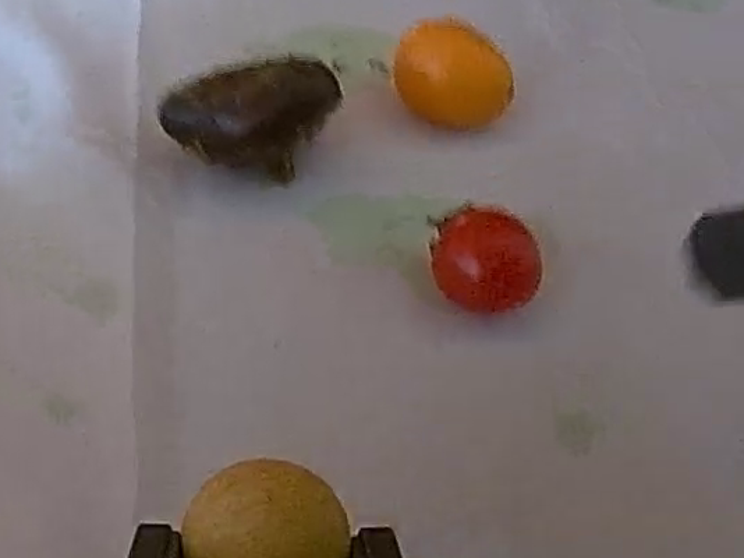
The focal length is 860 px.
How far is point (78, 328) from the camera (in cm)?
20.0
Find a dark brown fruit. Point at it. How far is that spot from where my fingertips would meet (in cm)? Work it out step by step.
Where the fingertips would meet: at (258, 549), depth: about 13.1 cm
Dark brown fruit: at (247, 117), depth: about 22.4 cm
Ahead = object depth - fingertip depth = 22.4 - 13.1 = 9.3 cm
Right of the fingertips: about -0.3 cm
Down from the fingertips: about -9.0 cm
Straight-line distance = sqrt(ahead^2 + right^2 + down^2) = sqrt(9.3^2 + (-0.3)^2 + (-9.0)^2) = 12.9 cm
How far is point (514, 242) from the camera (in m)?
0.206
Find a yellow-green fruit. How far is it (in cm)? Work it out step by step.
Position in the image: (262, 526)
Edge pixels: (183, 541), (349, 541)
Apparent span = 349 - 183 = 166 px
True span: about 2.2 cm
Distance from the camera = focal length * true span / apparent span = 860 * 2.2 / 166 = 11.4 cm
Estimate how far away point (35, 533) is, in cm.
16.4
